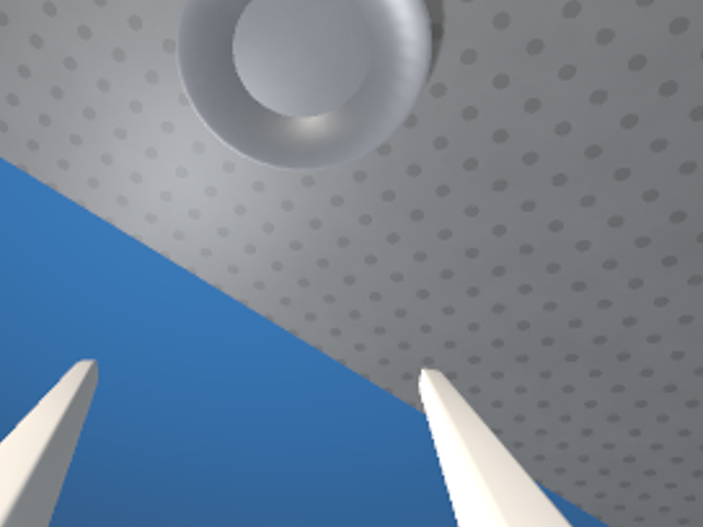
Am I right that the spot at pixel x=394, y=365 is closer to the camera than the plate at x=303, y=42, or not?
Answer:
No.
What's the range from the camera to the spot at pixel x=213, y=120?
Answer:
325mm.
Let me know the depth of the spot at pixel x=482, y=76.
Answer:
326mm, roughly.
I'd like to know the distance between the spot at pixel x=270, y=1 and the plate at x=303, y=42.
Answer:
That's roughly 31mm.
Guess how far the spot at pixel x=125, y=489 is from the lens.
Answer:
I'd say 2397mm.
